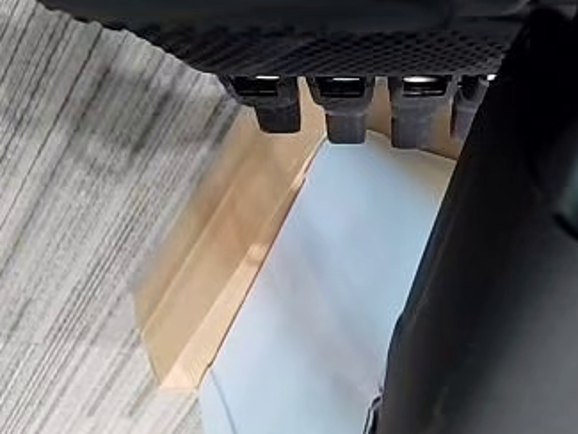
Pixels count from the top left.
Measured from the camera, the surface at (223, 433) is 65.7 centimetres away.
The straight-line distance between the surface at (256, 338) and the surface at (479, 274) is 58.4 centimetres.
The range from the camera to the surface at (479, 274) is 6.5 centimetres.
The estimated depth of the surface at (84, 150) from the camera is 67.2 centimetres.
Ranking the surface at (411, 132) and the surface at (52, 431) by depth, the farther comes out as the surface at (52, 431).
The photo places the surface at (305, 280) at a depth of 56.6 centimetres.
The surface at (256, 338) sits 63.2 centimetres from the camera.
